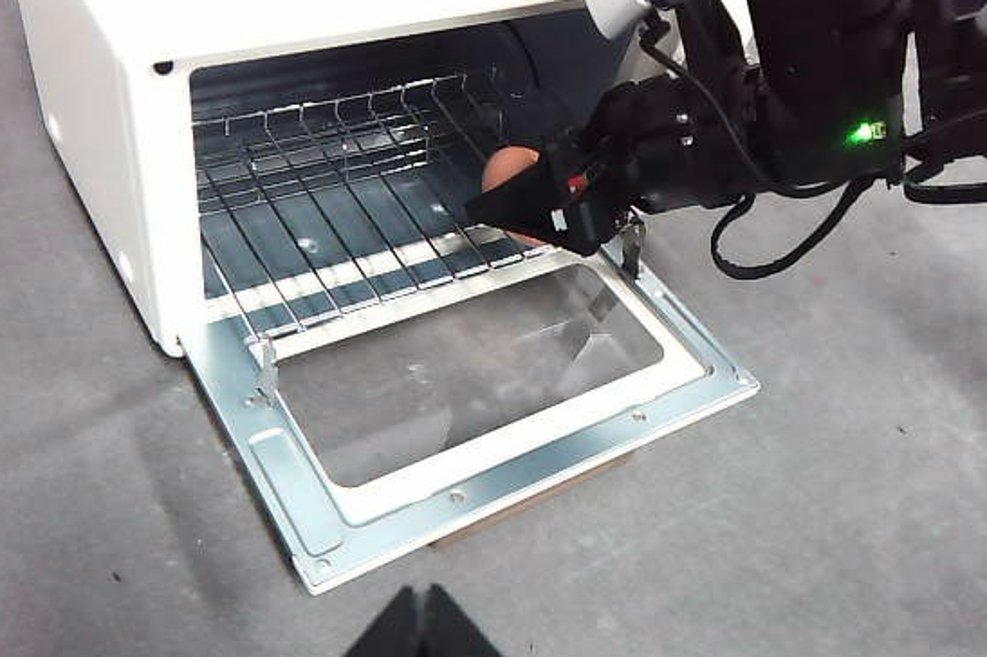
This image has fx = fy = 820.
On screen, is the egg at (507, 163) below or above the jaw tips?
above
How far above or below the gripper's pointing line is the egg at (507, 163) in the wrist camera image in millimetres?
up by 40 mm
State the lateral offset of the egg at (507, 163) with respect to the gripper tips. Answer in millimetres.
right by 47 mm
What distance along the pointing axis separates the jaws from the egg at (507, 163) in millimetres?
approximately 380 mm
